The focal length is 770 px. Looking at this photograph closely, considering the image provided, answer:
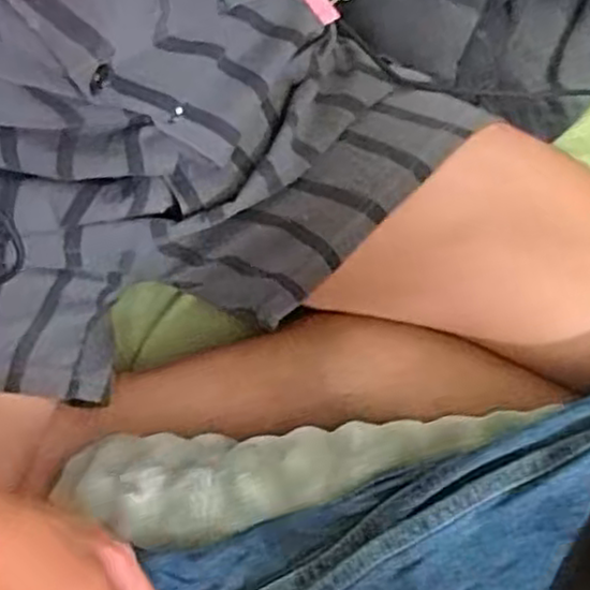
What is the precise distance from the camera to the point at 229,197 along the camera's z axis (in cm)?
52.6

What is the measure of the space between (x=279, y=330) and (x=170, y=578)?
7.84 inches

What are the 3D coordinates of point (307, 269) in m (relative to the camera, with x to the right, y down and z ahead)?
(0.009, -0.019, 0.569)

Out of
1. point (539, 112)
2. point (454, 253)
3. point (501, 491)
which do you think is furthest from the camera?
point (539, 112)

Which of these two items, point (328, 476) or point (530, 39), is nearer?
point (328, 476)

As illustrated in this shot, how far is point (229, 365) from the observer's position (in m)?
0.60

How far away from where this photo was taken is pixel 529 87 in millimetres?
758

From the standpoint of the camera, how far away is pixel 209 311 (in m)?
0.67

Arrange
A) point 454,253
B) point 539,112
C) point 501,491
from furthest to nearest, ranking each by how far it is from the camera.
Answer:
point 539,112 > point 454,253 > point 501,491

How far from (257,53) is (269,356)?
0.728 feet

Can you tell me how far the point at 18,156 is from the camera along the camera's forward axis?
1.597 ft

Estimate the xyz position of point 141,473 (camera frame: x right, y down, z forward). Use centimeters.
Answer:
(-9.9, 11.3, 50.4)

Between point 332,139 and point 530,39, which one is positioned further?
point 530,39

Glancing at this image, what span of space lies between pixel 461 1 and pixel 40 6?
501 mm

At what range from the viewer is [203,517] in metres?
0.48

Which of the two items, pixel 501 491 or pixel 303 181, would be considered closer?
pixel 501 491

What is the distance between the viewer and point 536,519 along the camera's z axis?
0.47m

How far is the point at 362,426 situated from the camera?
1.725ft

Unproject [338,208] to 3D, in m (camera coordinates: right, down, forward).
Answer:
(0.031, -0.062, 0.548)

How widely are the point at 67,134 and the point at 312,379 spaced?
24.1 cm

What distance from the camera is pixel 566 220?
528 mm

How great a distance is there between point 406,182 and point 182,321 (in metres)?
0.24

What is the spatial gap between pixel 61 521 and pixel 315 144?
307 mm
